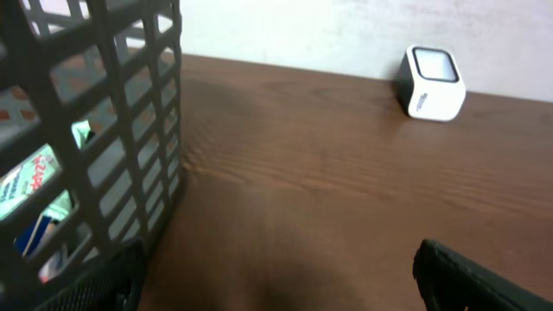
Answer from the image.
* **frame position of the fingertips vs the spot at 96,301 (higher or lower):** higher
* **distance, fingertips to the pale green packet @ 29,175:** 23.6 cm
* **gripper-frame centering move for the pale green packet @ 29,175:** left 19.9 cm / down 4.0 cm
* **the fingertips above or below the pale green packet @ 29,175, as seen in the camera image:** below
